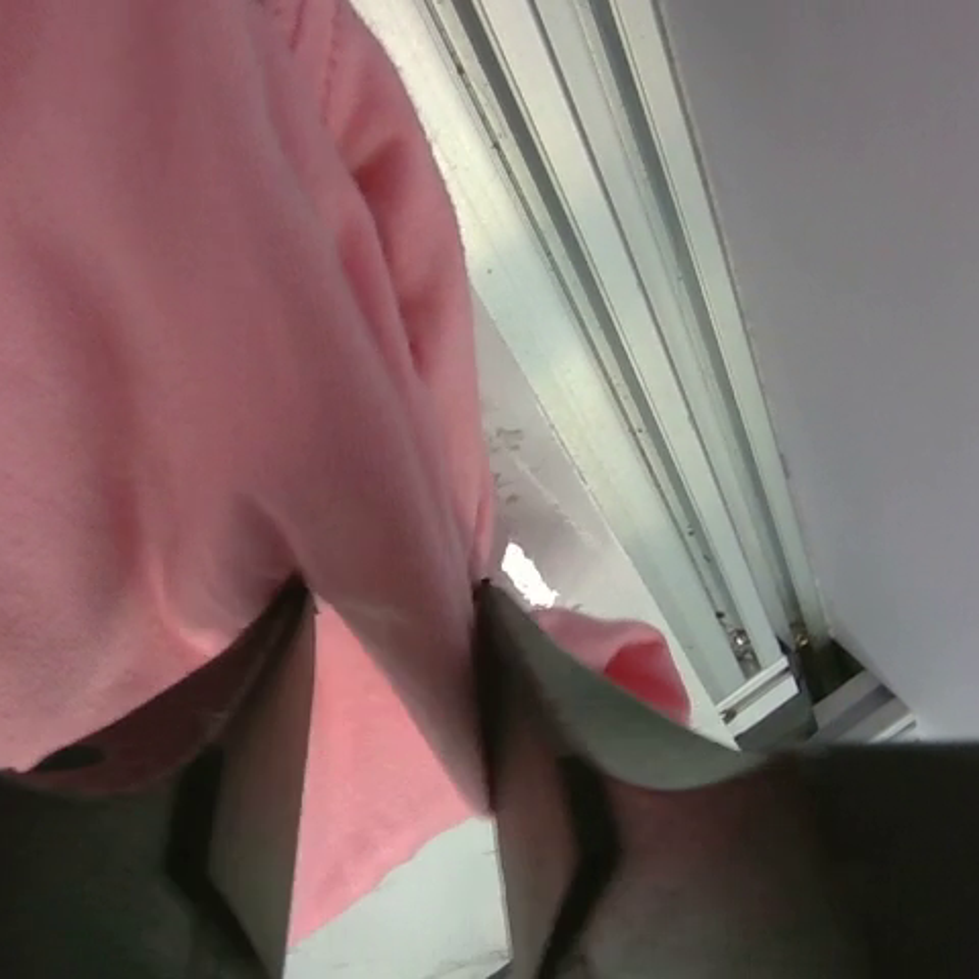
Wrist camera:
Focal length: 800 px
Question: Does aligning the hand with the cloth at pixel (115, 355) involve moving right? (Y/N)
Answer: N

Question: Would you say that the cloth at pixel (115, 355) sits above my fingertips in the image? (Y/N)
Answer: Y

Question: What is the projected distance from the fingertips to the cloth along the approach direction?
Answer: about 1.4 centimetres

